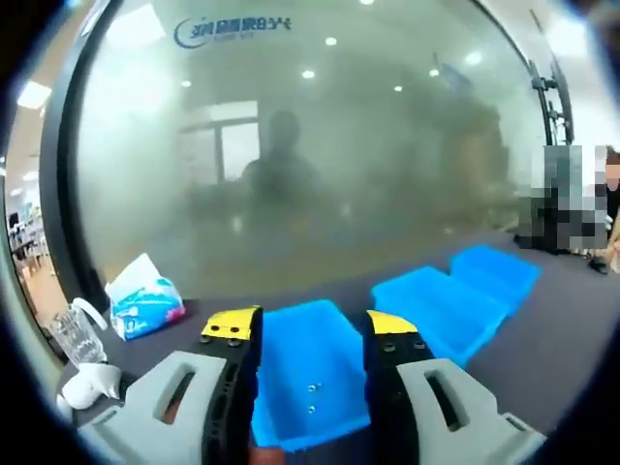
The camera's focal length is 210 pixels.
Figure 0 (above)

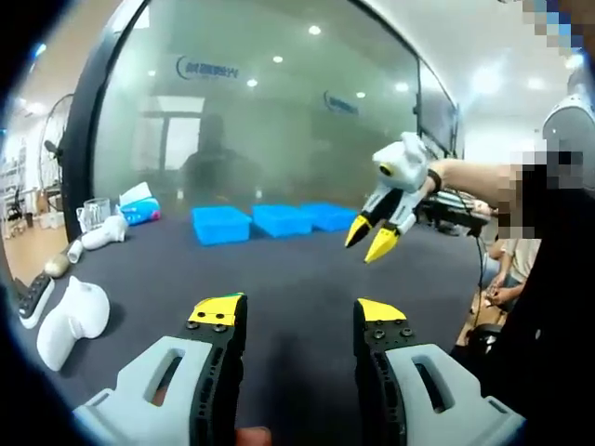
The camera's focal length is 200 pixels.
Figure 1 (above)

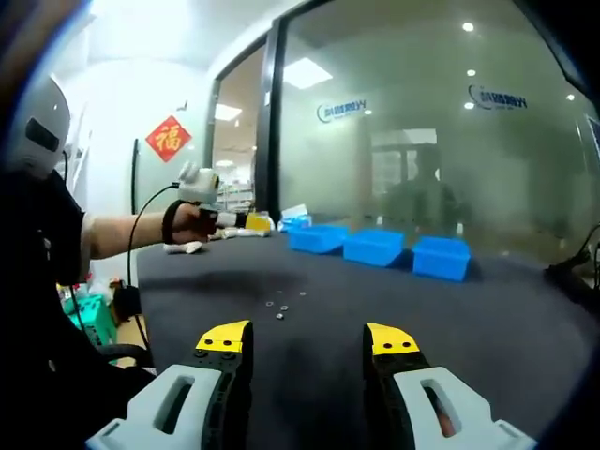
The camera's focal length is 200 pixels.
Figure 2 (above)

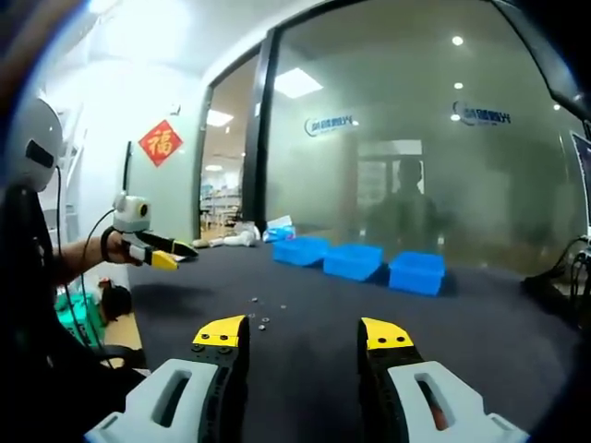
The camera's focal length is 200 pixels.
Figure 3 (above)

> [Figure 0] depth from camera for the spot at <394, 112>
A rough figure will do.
378 mm
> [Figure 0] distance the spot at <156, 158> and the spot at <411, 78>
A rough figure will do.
596 mm
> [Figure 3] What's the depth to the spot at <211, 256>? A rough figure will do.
573 mm
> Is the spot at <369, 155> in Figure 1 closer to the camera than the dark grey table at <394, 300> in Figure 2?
no
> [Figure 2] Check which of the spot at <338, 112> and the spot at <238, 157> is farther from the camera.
the spot at <238, 157>
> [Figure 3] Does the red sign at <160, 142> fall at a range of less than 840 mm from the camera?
no
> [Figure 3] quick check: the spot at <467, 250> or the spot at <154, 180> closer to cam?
the spot at <467, 250>
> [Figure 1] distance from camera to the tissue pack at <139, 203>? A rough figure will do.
426 mm
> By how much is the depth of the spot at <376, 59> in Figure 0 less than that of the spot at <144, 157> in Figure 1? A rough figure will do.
127 mm
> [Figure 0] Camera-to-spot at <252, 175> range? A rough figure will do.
333 mm
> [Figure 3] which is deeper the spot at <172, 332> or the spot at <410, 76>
the spot at <410, 76>
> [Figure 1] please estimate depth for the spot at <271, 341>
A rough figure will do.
174 mm
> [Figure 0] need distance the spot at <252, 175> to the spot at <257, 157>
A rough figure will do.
32 mm
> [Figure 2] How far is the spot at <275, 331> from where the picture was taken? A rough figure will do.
194 mm
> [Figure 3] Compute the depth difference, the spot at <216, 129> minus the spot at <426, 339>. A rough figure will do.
1265 mm
